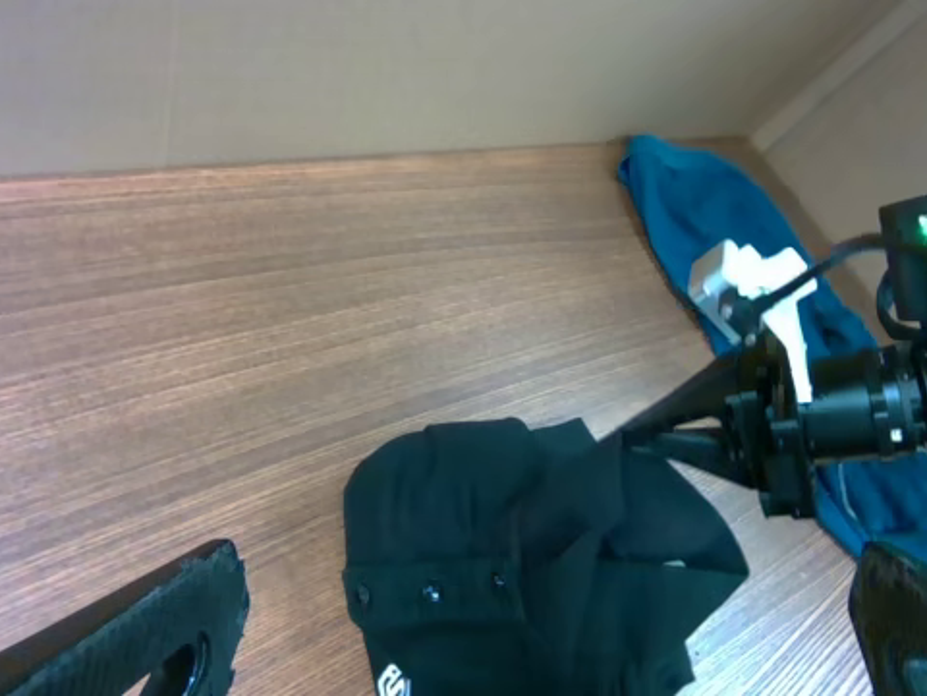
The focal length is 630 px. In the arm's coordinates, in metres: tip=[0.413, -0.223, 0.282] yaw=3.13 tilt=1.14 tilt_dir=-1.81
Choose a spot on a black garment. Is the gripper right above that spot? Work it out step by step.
Black garment: at (545, 561)
Where the gripper would land: below the picture
Offset right in the picture ≈ 0.109 m
Offset up in the picture ≈ 0.079 m
Picture right, in the arm's axes = (cos(yaw), sin(yaw)) = (cos(3.13), sin(3.13)) = (-1.000, 0.012)
Picture up, in the arm's axes = (-sin(yaw), cos(yaw)) = (-0.012, -1.000)
Move = offset right * picture right + offset up * picture up = 0.109 * (-1.000, 0.012) + 0.079 * (-0.012, -1.000) = (-0.110, -0.078) m
Target = tip + move = (0.413, -0.223) + (-0.110, -0.078) = (0.303, -0.301) m
Distance to move = sqrt((-0.110)^2 + (-0.078)^2) = 0.135 m
Lined up (within 0.02 m)? 0.135 >= 0.02, so no
